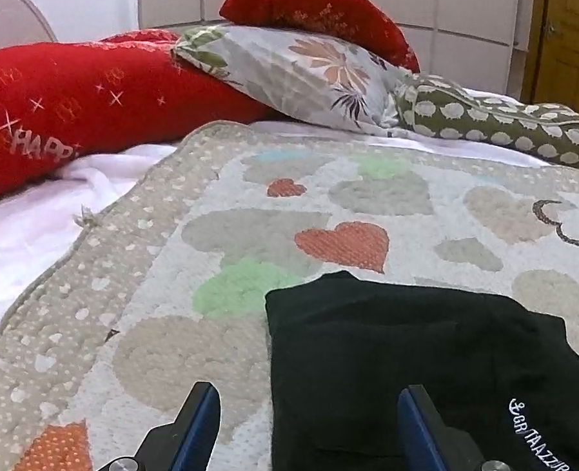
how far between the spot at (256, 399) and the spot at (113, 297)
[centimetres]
15.9 centimetres

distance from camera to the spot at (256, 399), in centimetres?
22.5 centimetres

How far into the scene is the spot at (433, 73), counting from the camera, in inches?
77.0 inches

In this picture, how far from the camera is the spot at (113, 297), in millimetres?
307 millimetres

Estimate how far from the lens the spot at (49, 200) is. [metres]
0.512 metres

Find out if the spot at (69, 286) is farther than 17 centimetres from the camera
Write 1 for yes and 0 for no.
1

